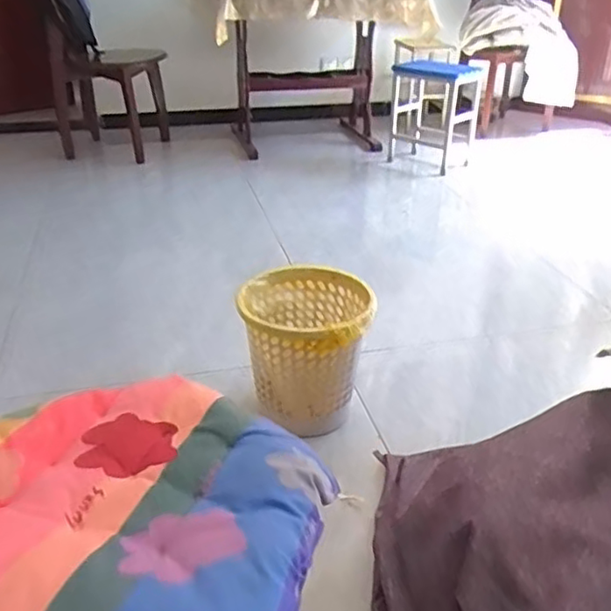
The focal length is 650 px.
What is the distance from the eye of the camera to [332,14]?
2614 mm

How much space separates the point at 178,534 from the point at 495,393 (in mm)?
987

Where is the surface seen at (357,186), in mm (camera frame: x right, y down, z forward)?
(233, -530, 2902)

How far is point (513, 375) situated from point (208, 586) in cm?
111.4

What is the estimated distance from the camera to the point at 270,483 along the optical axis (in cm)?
62.0

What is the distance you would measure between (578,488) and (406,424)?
0.531 meters

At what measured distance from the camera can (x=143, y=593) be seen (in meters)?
0.496

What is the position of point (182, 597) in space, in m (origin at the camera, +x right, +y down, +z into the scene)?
(-0.093, 0.220, 0.489)

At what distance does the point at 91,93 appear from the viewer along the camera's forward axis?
8.382 ft

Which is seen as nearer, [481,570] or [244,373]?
[481,570]

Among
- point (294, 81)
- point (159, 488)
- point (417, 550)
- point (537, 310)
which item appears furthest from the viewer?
point (294, 81)

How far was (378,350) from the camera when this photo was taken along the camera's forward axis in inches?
63.62

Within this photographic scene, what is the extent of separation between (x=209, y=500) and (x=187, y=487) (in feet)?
0.087

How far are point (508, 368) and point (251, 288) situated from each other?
2.073 ft

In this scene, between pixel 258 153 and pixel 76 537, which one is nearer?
pixel 76 537

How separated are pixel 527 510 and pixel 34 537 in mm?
536

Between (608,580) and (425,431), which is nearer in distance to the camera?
(608,580)

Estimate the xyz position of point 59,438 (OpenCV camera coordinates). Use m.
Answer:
(-0.255, 0.138, 0.673)

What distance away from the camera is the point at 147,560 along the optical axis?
53.9 cm

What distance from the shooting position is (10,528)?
0.560 meters

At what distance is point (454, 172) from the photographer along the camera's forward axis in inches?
110.05

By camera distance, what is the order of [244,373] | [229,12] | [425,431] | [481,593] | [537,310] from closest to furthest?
1. [481,593]
2. [425,431]
3. [244,373]
4. [537,310]
5. [229,12]

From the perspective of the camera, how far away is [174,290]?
1879 millimetres
